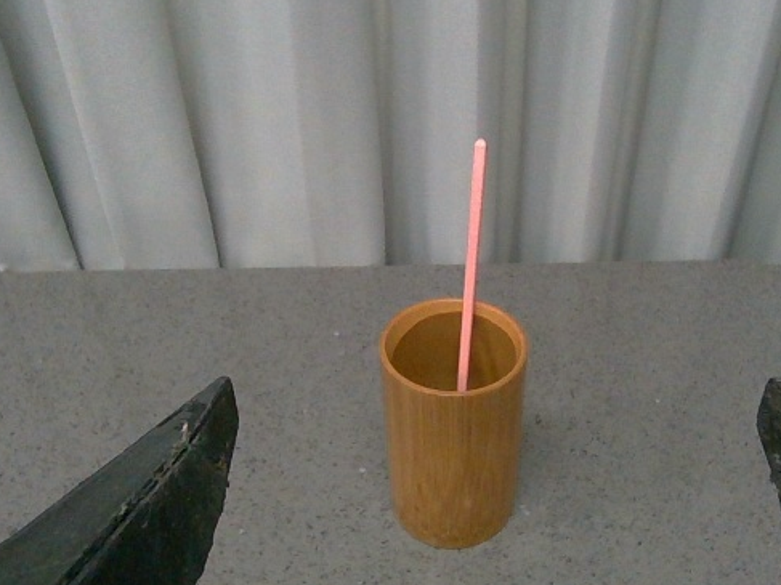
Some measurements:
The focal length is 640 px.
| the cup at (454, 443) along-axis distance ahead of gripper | 15.9 cm |
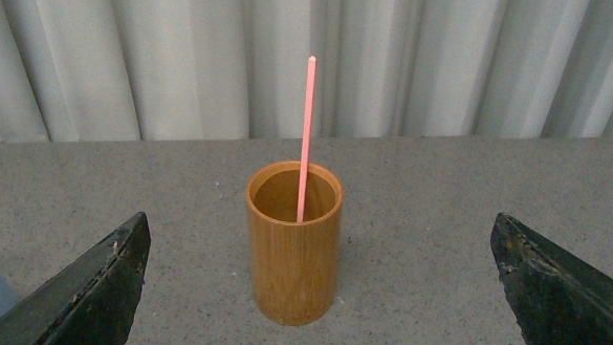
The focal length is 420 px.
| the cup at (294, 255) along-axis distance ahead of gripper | 15.7 cm |
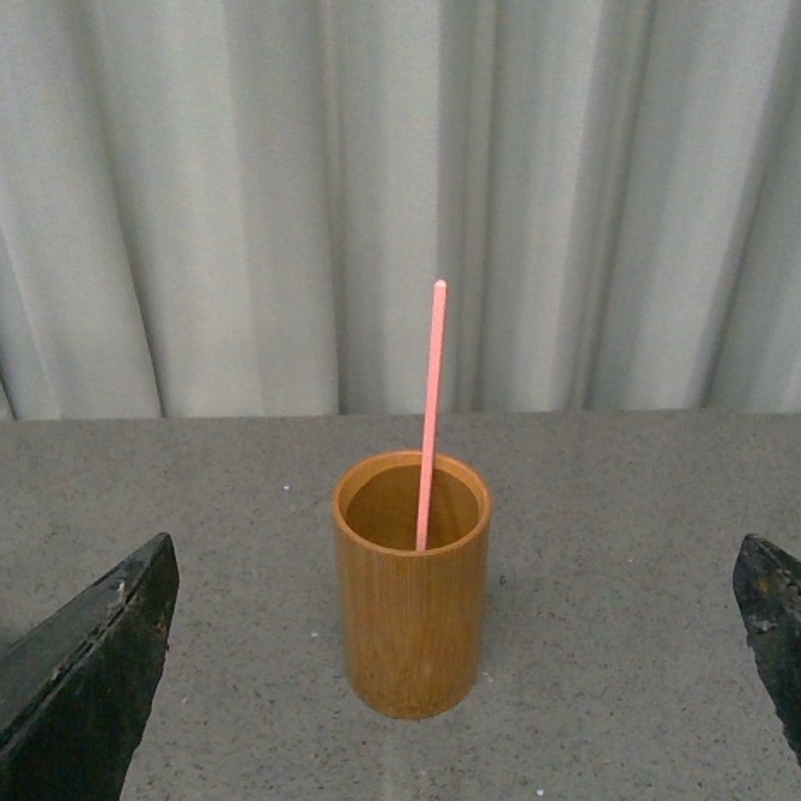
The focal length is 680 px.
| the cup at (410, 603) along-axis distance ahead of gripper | 15.7 cm |
